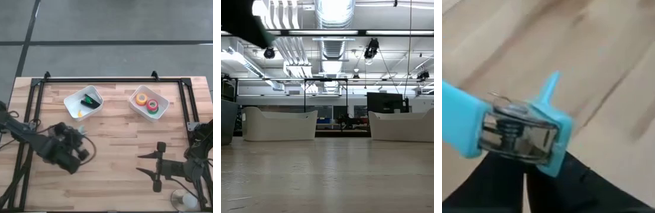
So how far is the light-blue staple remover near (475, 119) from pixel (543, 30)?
About 35.2 cm.
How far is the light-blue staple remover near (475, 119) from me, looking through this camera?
About 7.8 cm.
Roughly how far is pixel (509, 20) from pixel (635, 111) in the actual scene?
About 19.4 cm.
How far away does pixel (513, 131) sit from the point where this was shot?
About 7.7 cm.
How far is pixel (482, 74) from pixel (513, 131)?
About 30.9 cm.
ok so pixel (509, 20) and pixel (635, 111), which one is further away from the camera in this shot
Pixel (509, 20).
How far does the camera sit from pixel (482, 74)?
About 37.5 cm.
